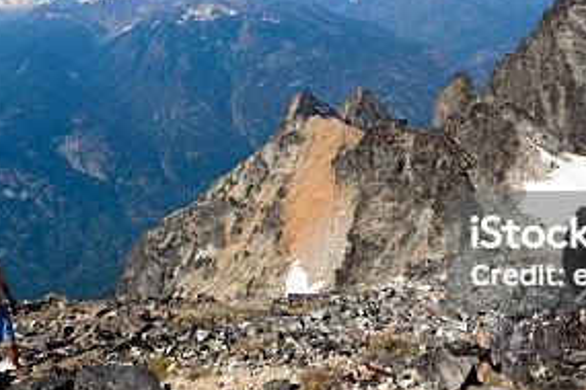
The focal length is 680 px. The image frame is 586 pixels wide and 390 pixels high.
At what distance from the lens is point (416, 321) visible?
78.1 feet

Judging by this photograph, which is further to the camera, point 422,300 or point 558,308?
point 422,300

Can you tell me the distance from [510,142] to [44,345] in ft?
201

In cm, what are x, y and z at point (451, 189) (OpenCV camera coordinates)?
(1473, -50, 6290)

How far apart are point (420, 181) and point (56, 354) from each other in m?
48.3

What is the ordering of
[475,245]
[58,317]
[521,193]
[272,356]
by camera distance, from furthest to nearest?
[521,193] > [475,245] > [58,317] > [272,356]

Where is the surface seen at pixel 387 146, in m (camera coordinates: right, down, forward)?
(10.01, -5.09, 71.20)

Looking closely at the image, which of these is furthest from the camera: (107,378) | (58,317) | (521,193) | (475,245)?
(521,193)

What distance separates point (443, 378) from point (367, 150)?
195 ft

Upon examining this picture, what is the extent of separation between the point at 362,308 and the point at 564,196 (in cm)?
4667

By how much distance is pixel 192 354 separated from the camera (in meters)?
21.2

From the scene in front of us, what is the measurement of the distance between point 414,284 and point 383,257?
97.8ft

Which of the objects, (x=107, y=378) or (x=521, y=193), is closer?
(x=107, y=378)

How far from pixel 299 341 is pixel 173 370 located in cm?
378

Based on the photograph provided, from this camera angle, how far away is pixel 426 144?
67.3m

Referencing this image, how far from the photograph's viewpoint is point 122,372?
13.0 metres

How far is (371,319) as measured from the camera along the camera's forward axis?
80.9 feet

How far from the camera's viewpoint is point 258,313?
26.4 m

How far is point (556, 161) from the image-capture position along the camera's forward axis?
242ft

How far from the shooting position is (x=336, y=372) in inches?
703

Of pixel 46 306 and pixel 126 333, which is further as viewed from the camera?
pixel 46 306

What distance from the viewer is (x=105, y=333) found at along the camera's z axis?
75.8ft

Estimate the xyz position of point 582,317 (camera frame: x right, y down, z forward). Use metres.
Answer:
(6.67, 2.79, 15.76)
